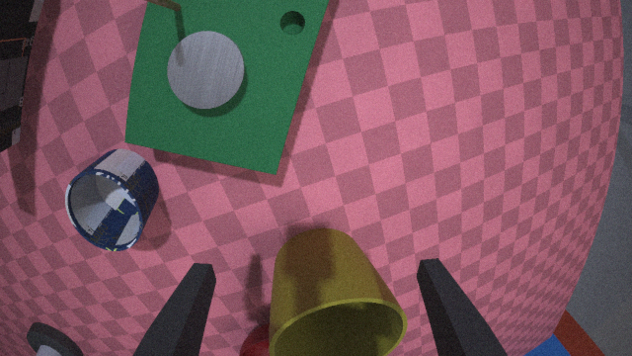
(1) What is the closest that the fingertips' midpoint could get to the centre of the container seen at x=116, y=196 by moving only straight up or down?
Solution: Approx. 13 cm
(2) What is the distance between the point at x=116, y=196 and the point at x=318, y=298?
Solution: Approx. 17 cm
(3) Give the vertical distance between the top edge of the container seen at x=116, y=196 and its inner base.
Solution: Approx. 4 cm
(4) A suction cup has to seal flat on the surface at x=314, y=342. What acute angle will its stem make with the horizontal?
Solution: Approx. 6°
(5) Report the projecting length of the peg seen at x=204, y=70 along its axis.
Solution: Approx. 1 cm
